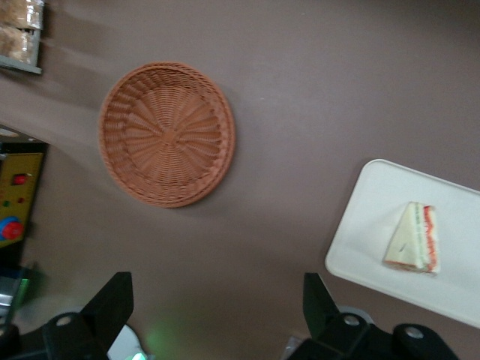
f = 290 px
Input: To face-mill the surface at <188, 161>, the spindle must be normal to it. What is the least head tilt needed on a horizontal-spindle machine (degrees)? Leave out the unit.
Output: 87
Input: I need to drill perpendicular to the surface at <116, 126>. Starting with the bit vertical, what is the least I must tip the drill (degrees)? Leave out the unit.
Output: 52
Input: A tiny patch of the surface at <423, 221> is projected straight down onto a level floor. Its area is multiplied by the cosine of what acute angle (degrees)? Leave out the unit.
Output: 46
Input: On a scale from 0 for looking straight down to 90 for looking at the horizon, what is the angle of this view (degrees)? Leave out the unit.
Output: 10
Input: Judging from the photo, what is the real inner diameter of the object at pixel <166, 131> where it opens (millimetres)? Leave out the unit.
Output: 276
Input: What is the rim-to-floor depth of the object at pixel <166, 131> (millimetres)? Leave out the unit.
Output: 43
